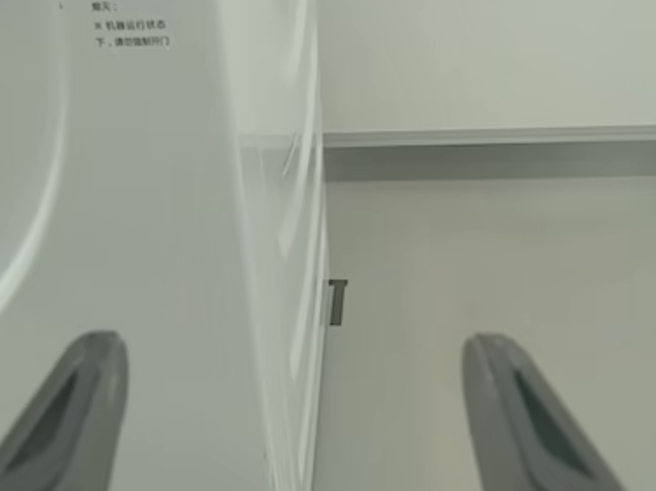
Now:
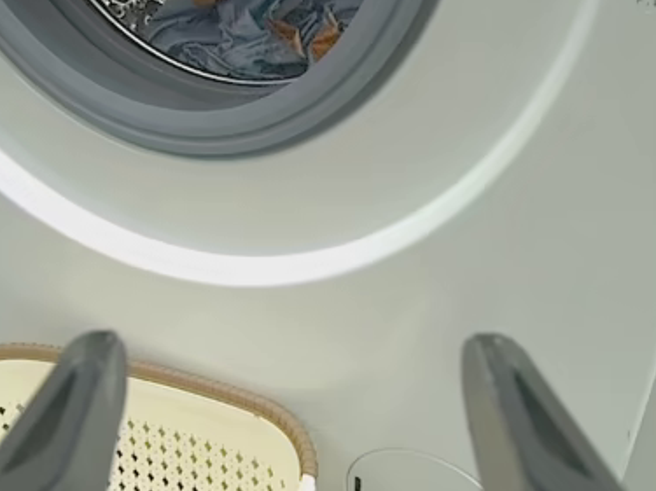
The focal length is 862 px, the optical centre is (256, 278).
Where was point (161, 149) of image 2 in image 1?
out of view
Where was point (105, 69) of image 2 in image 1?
out of view
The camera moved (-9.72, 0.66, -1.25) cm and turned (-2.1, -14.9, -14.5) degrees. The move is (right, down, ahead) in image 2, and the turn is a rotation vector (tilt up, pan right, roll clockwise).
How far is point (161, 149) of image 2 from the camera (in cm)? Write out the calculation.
Same point in image 1: out of view, so can't triangulate
Depth by eye ≈ 50.2 cm
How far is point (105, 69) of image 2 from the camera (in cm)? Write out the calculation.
Same point in image 1: out of view, so can't triangulate
Depth by eye ≈ 51.7 cm
